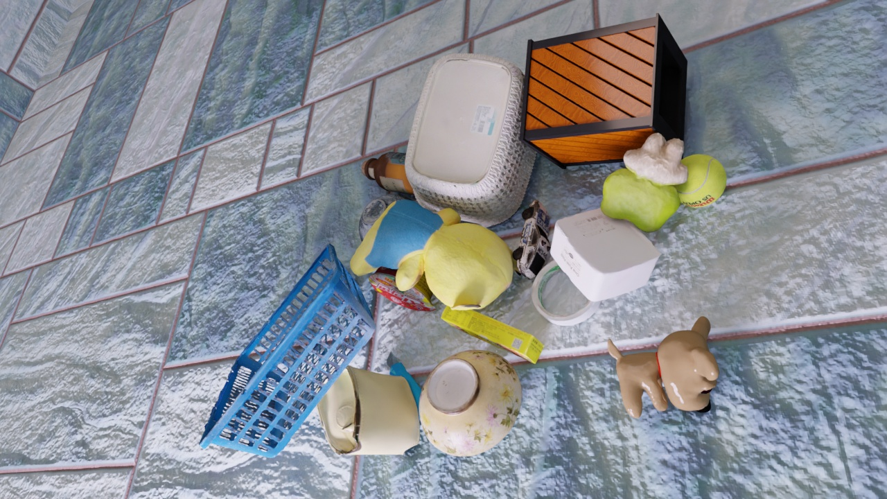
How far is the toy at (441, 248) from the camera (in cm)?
87.0
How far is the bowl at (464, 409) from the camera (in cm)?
81.8
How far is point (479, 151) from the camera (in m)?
0.865
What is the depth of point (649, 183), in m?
0.743
